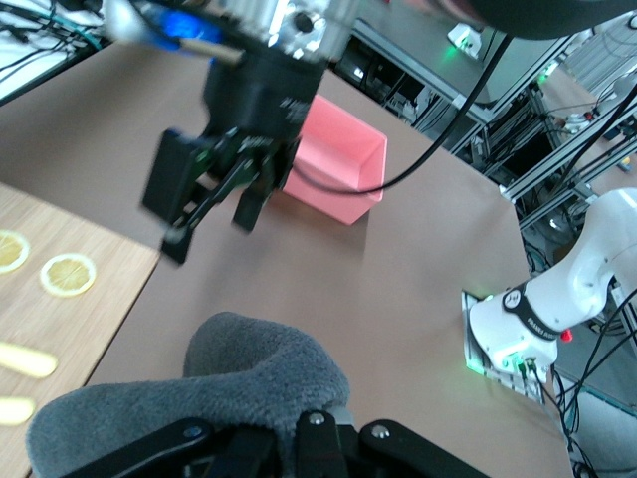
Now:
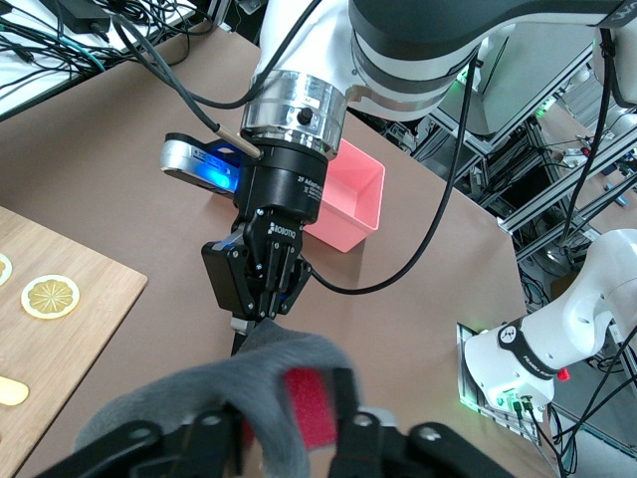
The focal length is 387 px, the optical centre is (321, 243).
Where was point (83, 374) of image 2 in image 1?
[105, 347]
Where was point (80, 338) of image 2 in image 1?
[99, 313]
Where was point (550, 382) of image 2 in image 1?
[554, 344]
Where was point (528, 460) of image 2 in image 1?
[532, 418]
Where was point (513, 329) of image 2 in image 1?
[517, 293]
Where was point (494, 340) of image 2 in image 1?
[498, 304]
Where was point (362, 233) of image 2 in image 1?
[366, 205]
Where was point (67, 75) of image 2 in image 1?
[63, 55]
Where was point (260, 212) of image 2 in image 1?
moved
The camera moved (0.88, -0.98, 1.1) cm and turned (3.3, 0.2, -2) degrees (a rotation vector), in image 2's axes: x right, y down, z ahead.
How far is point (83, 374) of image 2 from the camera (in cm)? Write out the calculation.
Match in image 1: (105, 347)
Lens distortion: small
With the camera's turn undone = (105, 347) rotated by (-3.3, -0.2, 2) degrees = (96, 364)
Parallax in x = 96 - 83 = 13 px
Pixels from centre = 96 - 321 = -225 px
Depth = (focal length * move right - pixels from centre * move ahead) / parallax = (387 * 0.88 - (-225) * 1.1) / 13 = (340.56 - (-247.5)) / 13 = 588.06 / 13 = 45.2 cm
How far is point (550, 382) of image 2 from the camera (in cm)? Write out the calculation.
Match in image 1: (554, 344)
Lens distortion: small
With the camera's turn undone = (554, 344) rotated by (-3.3, -0.2, 2) degrees = (552, 376)
Parallax in y = 376 - 382 = -6 px, too small to triangulate
Depth ~ 78.0 cm
